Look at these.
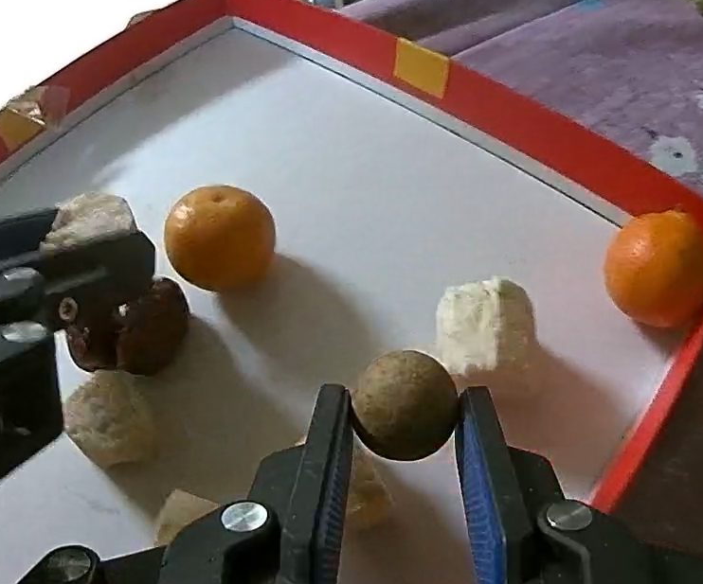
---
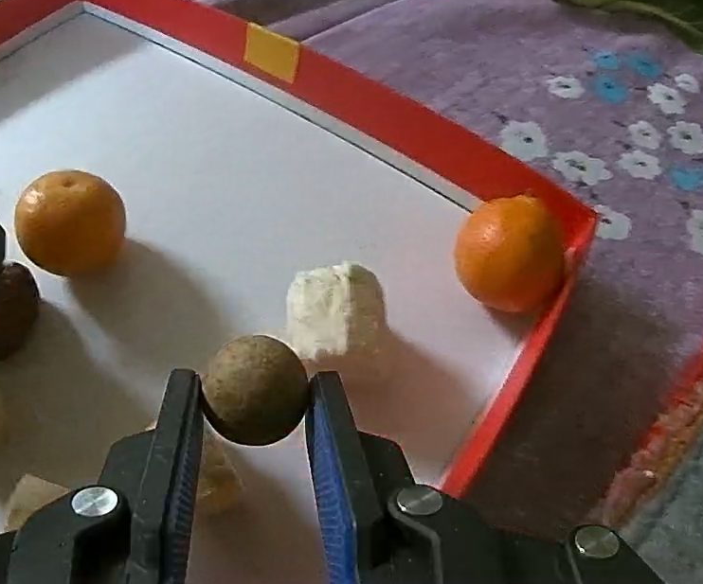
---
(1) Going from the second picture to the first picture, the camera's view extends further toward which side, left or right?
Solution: left
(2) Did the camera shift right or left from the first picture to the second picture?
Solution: right
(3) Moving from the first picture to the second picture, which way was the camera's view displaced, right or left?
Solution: right
